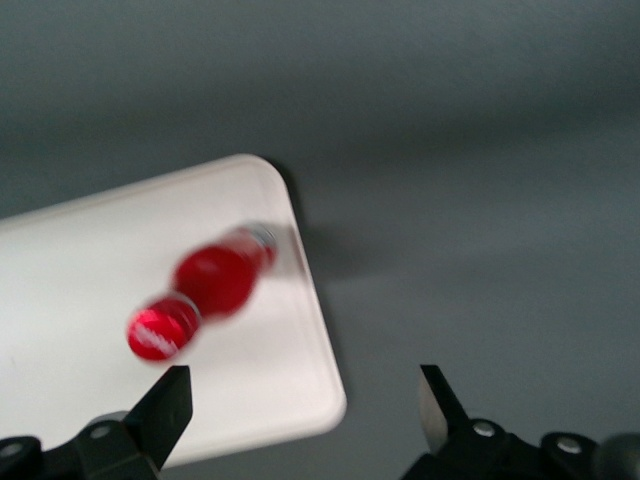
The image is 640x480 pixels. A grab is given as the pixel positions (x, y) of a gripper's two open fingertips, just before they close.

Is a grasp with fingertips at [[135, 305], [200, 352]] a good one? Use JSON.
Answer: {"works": true}

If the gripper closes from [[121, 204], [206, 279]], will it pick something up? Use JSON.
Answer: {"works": false, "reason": "slips"}

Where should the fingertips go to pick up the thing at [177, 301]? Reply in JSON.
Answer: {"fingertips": [[145, 280], [213, 345]]}

